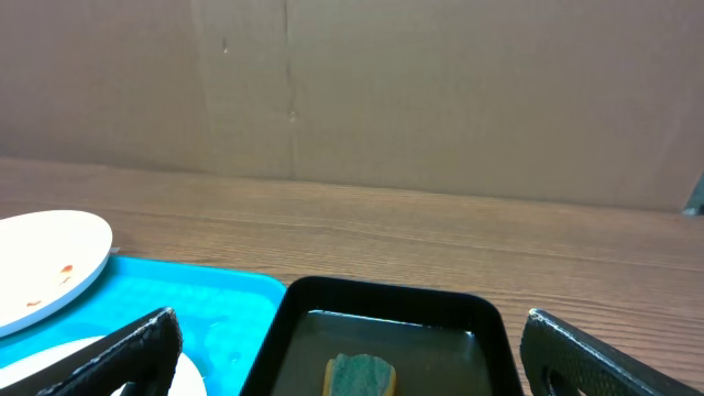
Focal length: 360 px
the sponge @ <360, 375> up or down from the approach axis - Down.
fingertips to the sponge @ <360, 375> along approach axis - 10.7 cm.
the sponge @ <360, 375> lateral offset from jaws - Right 0.8 cm.
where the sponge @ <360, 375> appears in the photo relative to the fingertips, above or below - Below.
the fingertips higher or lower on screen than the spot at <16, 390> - Higher.
